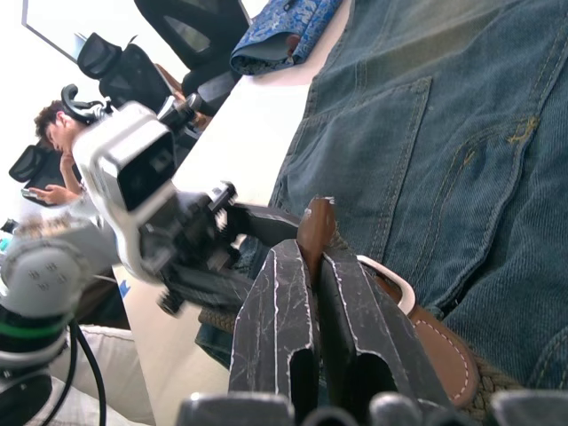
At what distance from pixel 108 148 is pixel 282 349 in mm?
151

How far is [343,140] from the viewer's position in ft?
1.043

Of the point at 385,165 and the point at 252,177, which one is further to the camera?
the point at 252,177

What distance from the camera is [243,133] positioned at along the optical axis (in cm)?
51.8

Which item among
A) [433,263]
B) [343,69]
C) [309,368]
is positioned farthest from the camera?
[343,69]

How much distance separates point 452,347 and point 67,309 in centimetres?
27.7

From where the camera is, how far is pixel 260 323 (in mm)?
64

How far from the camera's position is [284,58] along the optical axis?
54.6 centimetres

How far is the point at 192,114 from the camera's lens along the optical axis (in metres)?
0.218

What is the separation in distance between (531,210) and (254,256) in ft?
0.673

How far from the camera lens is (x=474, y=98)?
9.31 inches

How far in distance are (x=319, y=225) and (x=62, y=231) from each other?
22.7 cm

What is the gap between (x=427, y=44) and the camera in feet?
1.014

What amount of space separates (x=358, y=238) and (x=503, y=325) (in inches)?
4.26

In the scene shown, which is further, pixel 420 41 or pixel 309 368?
pixel 420 41

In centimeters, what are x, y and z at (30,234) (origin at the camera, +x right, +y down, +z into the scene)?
(-17.6, 1.5, 23.9)

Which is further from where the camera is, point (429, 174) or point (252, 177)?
point (252, 177)

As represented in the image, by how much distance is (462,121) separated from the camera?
0.771 feet

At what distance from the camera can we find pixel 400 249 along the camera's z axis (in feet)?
0.705

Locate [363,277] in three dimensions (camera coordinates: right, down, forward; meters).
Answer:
(0.017, 0.014, 0.074)

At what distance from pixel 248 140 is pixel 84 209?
27.6 cm

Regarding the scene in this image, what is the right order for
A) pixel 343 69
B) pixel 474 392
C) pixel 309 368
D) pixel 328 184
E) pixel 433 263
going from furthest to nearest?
pixel 343 69 > pixel 328 184 > pixel 433 263 > pixel 474 392 > pixel 309 368

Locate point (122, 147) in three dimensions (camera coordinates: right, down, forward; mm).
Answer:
(-80, -32, 171)
